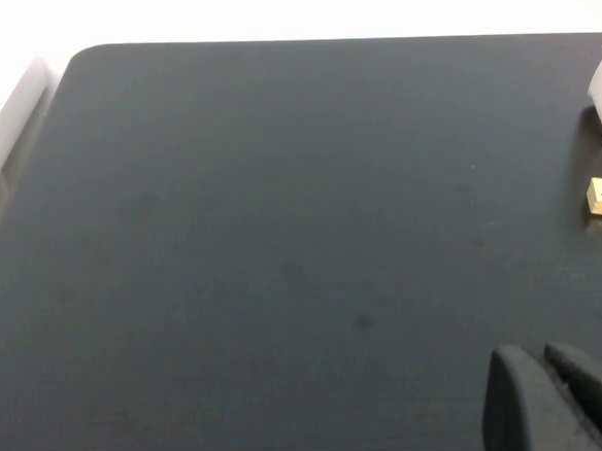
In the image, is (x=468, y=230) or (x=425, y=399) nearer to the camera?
(x=425, y=399)

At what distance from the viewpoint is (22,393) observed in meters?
0.266

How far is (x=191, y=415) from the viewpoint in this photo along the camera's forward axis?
10.22 inches

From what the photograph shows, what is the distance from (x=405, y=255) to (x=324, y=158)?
0.098m

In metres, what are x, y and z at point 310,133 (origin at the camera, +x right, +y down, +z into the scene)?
(0.007, -0.062, 0.419)

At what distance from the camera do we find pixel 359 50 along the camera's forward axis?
1.680 ft

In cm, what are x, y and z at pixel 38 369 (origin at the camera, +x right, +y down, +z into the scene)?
(-11.6, 6.4, 27.6)

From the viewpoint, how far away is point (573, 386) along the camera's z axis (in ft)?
0.311

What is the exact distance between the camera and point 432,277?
0.320 m

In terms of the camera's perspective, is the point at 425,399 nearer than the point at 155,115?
Yes

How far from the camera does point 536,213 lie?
14.08 inches

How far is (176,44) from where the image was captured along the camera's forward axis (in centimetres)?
52.1

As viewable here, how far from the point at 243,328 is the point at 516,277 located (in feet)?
0.463

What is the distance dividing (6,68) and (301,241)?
31.5cm

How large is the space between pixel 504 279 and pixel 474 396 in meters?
0.074

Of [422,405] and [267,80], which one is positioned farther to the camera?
[267,80]

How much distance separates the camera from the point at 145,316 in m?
0.299

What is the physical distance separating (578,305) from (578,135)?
0.158 meters

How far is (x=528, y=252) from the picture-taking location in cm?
33.3

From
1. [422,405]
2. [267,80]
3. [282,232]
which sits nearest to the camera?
[422,405]

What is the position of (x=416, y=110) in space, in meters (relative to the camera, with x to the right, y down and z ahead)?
(0.081, -0.081, 0.441)

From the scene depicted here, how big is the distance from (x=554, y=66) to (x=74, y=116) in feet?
1.184

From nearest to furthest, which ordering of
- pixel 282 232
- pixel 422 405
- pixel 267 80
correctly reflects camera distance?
pixel 422 405 → pixel 282 232 → pixel 267 80
